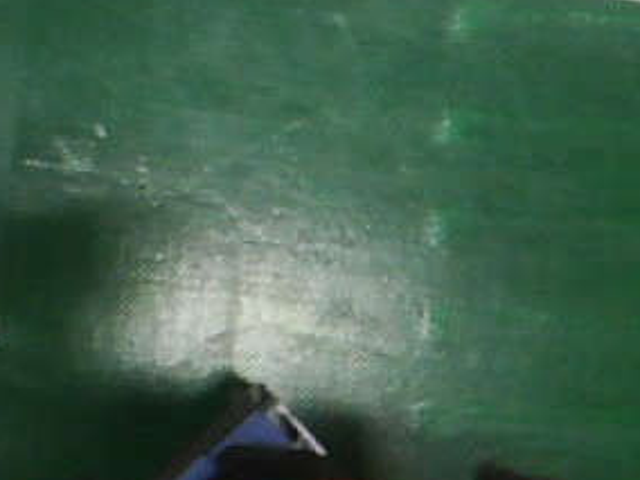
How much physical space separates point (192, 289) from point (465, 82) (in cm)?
5.1

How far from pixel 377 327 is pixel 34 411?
5.1 cm

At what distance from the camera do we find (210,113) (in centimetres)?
15.9

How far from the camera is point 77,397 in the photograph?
15.4cm

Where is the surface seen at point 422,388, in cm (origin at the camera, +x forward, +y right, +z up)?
(16.4, 1.5, -2.2)

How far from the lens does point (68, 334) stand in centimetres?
15.4

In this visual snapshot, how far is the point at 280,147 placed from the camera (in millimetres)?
161

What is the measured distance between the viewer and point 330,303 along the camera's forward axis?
16.2 cm

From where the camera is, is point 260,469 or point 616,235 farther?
point 616,235

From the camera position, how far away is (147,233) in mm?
156

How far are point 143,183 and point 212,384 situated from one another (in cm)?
3.0

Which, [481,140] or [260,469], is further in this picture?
[481,140]

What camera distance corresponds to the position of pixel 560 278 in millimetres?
169

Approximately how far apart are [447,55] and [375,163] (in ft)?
0.064

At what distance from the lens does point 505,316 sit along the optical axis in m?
0.167

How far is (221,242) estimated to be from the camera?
15.9 centimetres

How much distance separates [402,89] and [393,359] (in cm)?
4.0

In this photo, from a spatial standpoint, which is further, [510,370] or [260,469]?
[510,370]

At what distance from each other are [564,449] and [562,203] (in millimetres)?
37

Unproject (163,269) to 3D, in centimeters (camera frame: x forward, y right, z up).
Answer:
(15.7, -2.2, -0.4)

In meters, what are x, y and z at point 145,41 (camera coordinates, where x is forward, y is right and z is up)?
(0.157, -0.025, 0.028)
